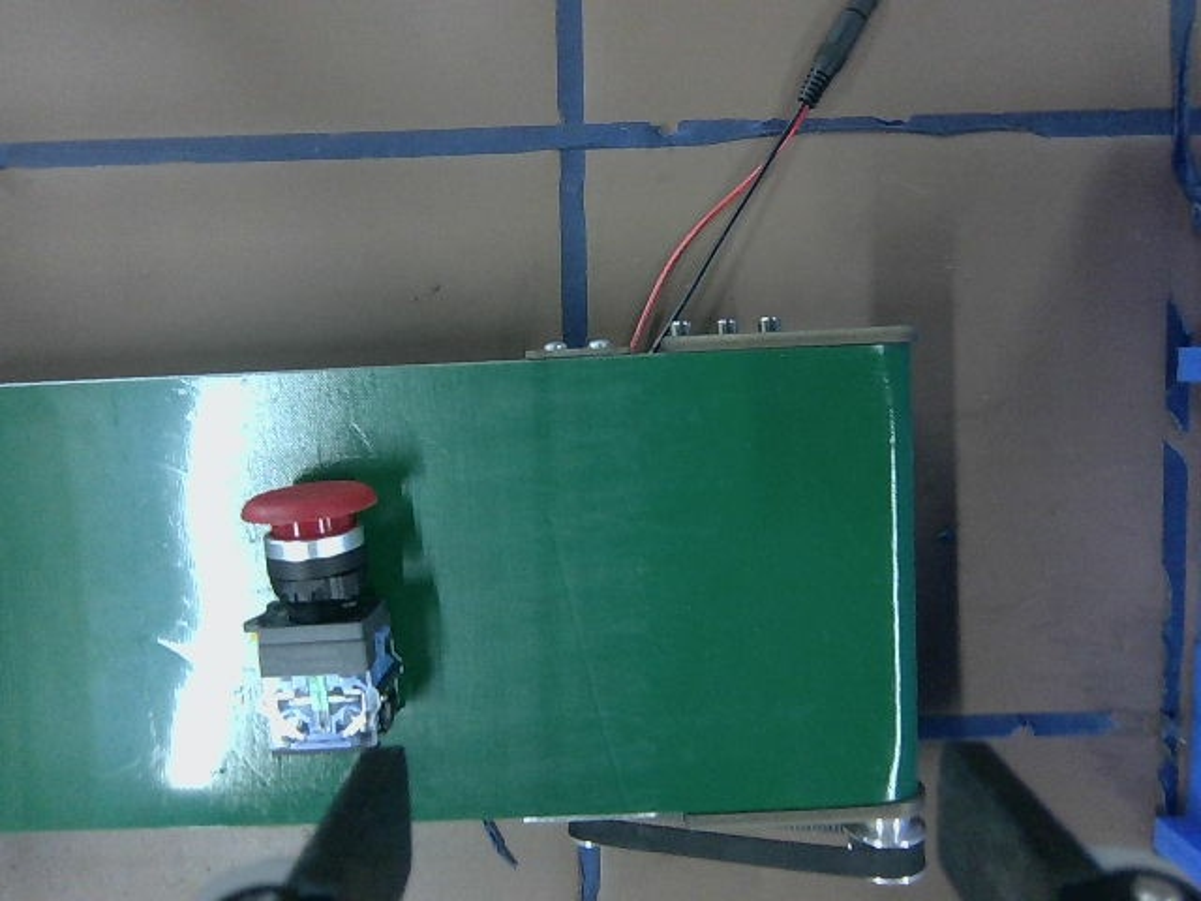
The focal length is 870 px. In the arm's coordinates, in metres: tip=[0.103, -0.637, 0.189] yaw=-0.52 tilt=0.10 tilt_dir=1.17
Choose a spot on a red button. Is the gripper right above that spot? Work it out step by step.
Red button: pixel (306, 511)
Where the gripper would land: (647, 622)
Gap right in the picture ≈ -0.105 m
Gap up in the picture ≈ 0.040 m
Picture right, in the arm's axes = (cos(yaw), sin(yaw)) = (cos(-0.52), sin(-0.52)) = (0.868, -0.497)
Picture up, in the arm's axes = (-sin(yaw), cos(yaw)) = (0.497, 0.868)
Move = gap right * picture right + gap up * picture up = -0.105 * (0.868, -0.497) + 0.040 * (0.497, 0.868) = (-0.071, 0.087) m
New position = tip + move = (0.103, -0.637) + (-0.071, 0.087) = (0.032, -0.550) m
Distance to move = sqrt((-0.071)^2 + 0.087^2) = 0.112 m
Lined up (within 0.02 m)? 0.112 >= 0.02, so no
